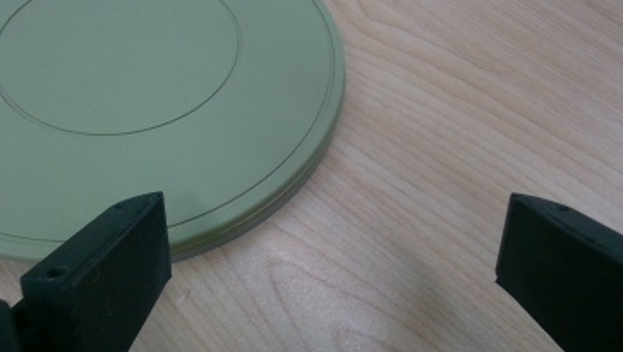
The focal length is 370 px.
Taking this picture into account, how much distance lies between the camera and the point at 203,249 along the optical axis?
0.373 ft

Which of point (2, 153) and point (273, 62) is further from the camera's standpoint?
point (273, 62)

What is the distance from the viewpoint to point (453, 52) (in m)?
0.176

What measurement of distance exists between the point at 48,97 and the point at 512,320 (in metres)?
0.167

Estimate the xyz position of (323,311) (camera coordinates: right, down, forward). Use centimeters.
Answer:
(0.4, 4.1, 11.1)

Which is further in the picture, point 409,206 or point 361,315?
point 409,206

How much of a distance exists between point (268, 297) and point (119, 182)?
5.7 cm

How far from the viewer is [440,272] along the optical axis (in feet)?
0.402

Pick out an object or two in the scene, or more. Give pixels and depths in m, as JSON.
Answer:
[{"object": "plate", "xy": [124, 88], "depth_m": 0.126}]

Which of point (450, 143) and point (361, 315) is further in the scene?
point (450, 143)

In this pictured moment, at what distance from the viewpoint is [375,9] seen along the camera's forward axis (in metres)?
0.184

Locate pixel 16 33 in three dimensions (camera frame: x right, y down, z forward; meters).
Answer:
(-0.106, -0.051, 0.130)

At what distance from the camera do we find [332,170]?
0.446 feet

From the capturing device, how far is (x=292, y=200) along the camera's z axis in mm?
128

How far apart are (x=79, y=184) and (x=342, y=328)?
3.55 inches

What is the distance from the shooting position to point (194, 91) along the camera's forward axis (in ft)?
0.423

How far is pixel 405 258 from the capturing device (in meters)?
0.123

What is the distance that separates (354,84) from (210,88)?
61 millimetres
